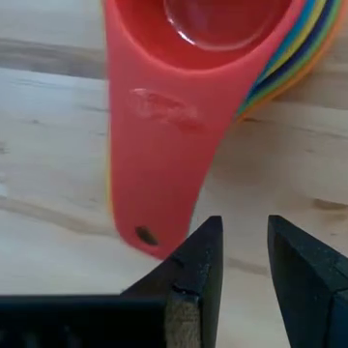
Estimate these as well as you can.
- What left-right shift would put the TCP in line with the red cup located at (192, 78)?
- left by 1.9 centimeters
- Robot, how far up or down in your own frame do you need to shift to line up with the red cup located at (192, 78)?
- up by 5.0 centimeters
